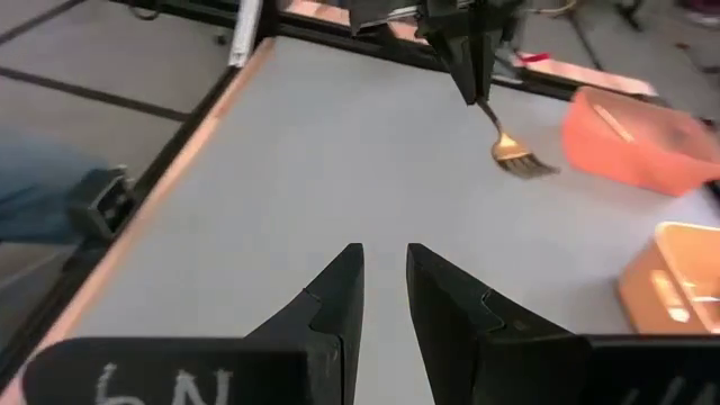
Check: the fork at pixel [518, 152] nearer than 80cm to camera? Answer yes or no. yes
